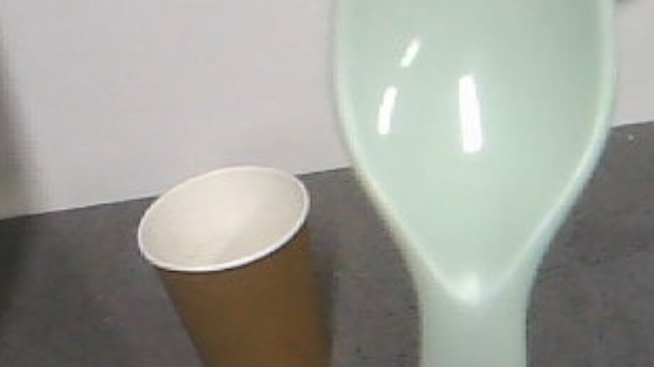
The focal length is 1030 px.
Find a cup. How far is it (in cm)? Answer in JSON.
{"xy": [244, 300], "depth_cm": 51.0}
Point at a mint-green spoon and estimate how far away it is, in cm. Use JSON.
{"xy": [474, 110], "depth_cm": 12.8}
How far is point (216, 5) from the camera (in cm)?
71.5
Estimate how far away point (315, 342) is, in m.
0.569
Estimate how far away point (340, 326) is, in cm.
64.7
